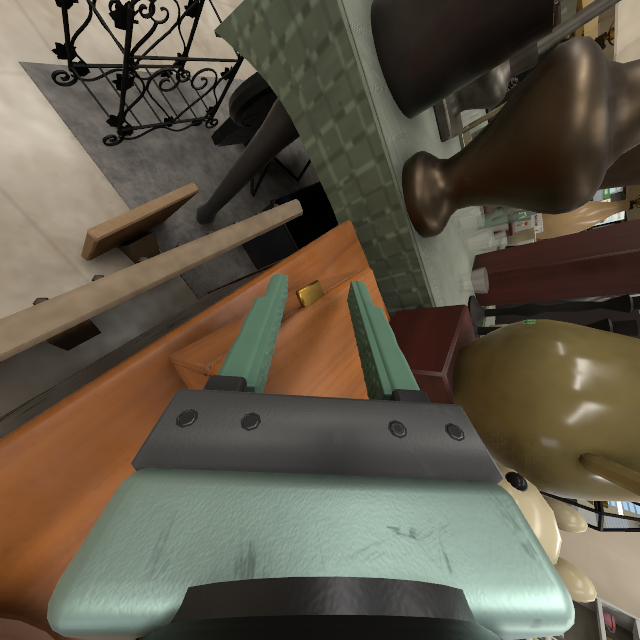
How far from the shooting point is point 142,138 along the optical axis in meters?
0.741

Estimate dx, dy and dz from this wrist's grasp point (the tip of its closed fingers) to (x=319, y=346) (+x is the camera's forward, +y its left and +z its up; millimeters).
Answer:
(-2, -1, -43)

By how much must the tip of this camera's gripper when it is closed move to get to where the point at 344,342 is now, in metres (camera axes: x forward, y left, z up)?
(0.018, -0.021, -0.042)

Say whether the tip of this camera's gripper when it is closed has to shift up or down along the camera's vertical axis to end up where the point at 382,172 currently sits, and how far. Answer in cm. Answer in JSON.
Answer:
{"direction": "up", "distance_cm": 21.3}

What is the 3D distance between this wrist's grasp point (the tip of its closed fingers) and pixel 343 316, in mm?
35

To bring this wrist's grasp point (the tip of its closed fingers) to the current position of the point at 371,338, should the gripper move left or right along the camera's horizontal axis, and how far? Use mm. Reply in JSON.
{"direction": "right", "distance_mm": 25}

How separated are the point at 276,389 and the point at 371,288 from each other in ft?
0.435

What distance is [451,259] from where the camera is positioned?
53.9 cm

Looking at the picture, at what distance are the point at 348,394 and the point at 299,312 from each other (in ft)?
0.265

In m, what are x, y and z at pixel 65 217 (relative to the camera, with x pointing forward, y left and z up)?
(0.614, 0.694, 0.280)

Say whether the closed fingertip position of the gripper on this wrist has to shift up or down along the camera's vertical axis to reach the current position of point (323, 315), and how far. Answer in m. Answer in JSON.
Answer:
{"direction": "down", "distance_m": 0.020}

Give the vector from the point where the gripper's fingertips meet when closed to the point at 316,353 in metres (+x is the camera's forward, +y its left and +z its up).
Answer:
(-0.005, 0.001, -0.048)

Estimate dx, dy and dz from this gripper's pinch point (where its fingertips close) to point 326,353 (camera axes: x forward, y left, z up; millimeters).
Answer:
(2, -6, -49)

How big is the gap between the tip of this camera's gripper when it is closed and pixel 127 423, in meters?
0.176

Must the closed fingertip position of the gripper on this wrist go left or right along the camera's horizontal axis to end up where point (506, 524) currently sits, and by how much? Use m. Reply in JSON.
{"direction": "right", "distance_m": 0.036}

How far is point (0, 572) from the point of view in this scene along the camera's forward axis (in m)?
0.128

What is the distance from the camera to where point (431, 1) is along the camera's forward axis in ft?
0.909

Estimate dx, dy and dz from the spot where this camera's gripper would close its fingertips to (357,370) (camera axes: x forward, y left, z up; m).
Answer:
(0.027, -0.033, -0.067)

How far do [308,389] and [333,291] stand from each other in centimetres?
7.8

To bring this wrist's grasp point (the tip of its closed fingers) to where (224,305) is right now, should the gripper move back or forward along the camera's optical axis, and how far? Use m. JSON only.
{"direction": "forward", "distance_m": 0.058}
